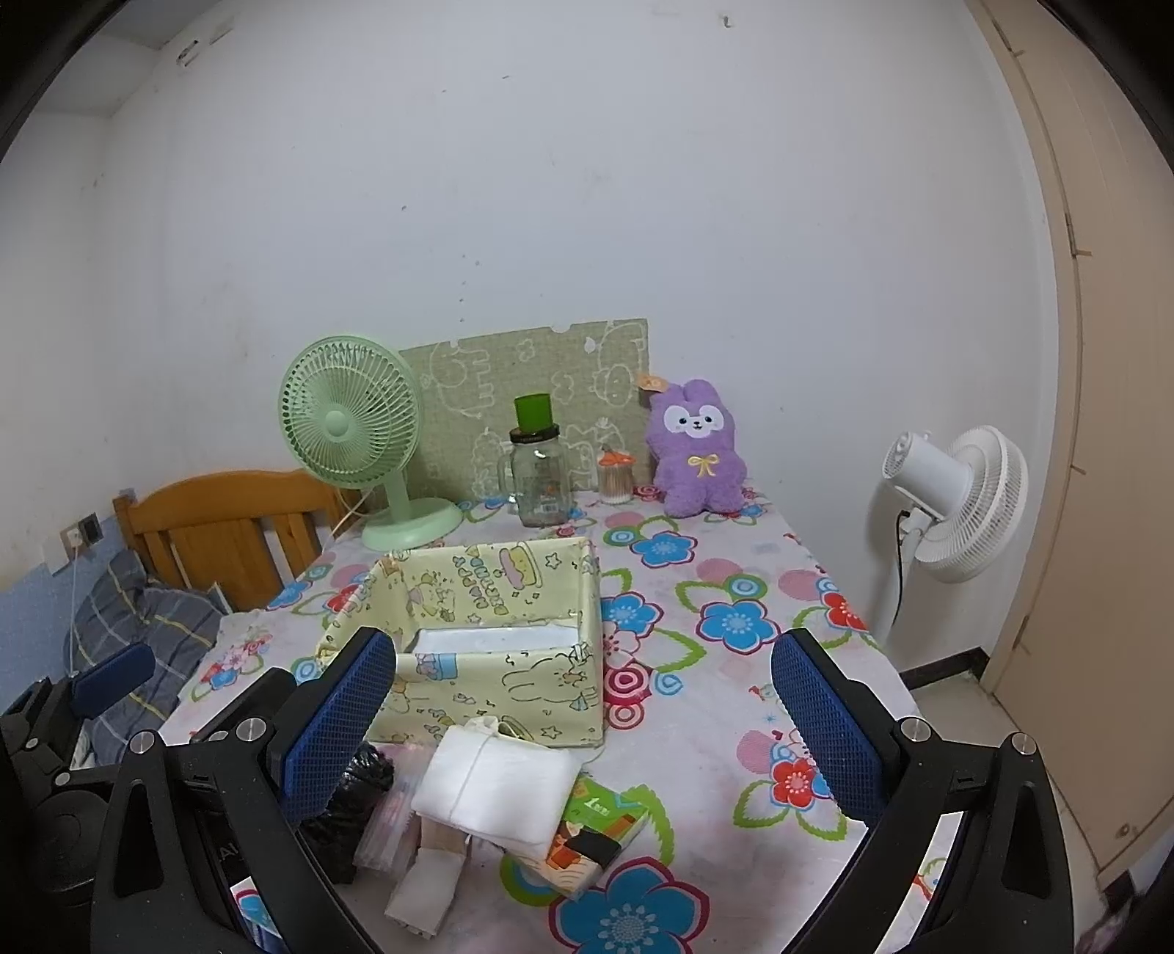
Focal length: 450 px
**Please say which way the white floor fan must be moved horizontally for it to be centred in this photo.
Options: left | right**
left

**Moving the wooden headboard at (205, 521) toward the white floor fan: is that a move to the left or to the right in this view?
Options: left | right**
right

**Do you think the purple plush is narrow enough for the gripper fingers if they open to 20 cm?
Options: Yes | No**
Yes

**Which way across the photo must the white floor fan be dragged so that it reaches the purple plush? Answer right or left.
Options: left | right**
left

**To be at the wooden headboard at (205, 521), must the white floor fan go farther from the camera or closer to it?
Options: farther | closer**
farther

